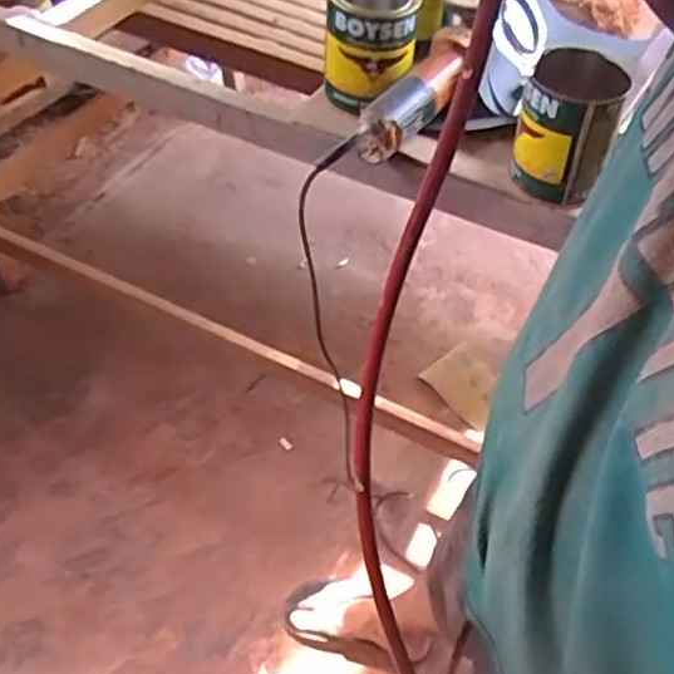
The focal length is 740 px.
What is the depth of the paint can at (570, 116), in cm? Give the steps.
Endpoints: (590, 50), (539, 200)
True span ≈ 17.1 cm
Span in the image = √((590 − 539)² + (200 − 50)²) = 158 px
Depth = focal length × true span / span in the image = 740 × 17.1 / 158 = 80.1 cm
